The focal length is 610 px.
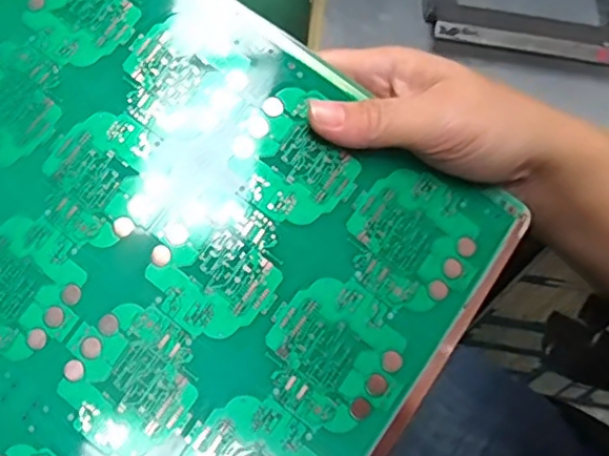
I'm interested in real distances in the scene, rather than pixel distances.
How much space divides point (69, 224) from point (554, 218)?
22.2 cm

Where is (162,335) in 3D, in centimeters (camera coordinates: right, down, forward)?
(-6.0, 4.4, 25.1)

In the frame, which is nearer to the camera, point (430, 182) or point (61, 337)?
point (61, 337)

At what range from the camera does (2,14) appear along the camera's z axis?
0.262 metres

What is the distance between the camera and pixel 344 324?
0.865ft

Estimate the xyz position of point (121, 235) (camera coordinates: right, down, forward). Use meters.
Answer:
(-0.080, 0.003, 0.254)

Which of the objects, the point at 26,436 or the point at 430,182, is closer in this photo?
the point at 26,436

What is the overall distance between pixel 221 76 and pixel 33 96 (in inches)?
3.44

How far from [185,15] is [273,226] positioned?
105mm

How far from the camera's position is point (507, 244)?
286 millimetres

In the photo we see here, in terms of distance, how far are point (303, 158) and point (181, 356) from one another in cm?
9.9

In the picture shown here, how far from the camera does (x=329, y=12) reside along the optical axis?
0.555 meters

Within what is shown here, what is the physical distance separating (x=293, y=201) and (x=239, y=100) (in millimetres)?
51

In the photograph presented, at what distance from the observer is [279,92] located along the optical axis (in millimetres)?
269

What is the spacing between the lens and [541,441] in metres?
0.475

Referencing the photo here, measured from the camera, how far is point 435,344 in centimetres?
27.0

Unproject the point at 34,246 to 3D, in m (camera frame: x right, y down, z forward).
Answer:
(-0.118, 0.008, 0.249)

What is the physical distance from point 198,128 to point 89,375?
0.115 meters

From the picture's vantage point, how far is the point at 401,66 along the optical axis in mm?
272

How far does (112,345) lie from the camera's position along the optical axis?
0.248 meters
